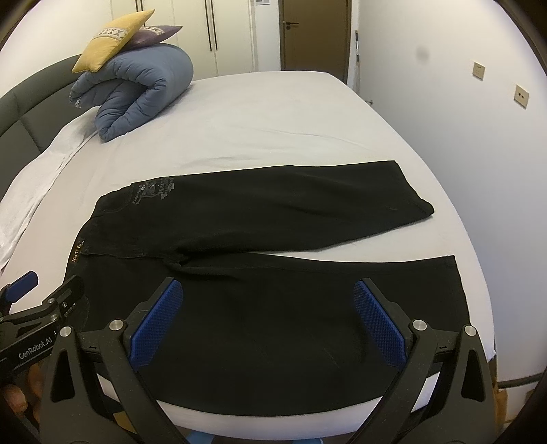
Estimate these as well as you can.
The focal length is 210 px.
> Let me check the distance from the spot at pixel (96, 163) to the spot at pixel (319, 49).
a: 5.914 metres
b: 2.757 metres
b
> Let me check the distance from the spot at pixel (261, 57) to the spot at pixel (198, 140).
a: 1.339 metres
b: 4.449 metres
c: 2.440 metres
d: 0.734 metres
c
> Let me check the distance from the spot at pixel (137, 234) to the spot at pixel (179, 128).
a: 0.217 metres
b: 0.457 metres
b
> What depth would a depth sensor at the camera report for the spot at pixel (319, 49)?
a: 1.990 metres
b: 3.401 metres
a
